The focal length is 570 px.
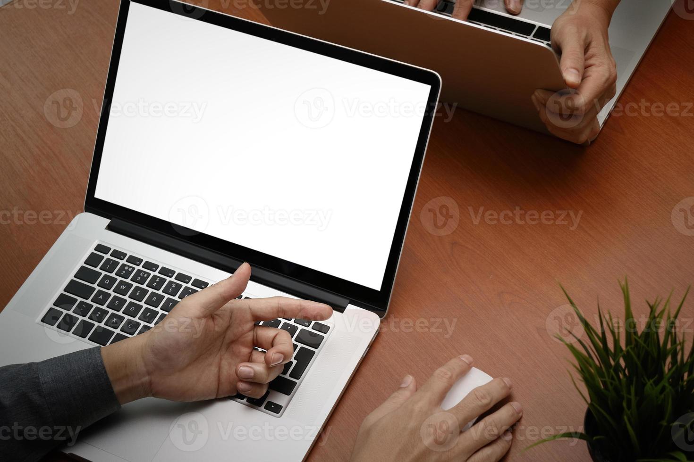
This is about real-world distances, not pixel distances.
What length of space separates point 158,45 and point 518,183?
589 millimetres

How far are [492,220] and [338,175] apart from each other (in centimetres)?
27

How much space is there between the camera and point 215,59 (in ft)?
2.69

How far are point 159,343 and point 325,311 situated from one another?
0.21 m

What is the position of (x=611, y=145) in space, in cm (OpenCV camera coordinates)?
(43, -14, 93)

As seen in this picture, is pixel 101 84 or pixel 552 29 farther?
pixel 101 84

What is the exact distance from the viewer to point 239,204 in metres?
0.82

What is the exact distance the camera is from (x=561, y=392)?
0.73m

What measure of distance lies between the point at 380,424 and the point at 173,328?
0.91 ft

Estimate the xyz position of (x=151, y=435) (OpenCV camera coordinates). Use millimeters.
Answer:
(-239, 250, 698)

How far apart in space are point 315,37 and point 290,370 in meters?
0.60

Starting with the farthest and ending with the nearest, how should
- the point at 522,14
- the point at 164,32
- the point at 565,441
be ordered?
the point at 522,14, the point at 164,32, the point at 565,441

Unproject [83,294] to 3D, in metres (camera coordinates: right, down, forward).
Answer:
(-0.37, 0.09, 0.81)

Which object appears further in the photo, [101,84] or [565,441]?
[101,84]

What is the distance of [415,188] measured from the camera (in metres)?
0.73

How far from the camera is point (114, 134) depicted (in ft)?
2.84

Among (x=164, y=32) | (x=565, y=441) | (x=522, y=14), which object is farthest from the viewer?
(x=522, y=14)

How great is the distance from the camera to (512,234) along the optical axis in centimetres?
87

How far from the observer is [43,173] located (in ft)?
3.28

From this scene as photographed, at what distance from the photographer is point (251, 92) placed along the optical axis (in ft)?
2.66

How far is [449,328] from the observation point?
0.79 metres

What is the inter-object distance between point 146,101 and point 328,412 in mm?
524

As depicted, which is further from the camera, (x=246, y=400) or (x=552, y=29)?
(x=552, y=29)
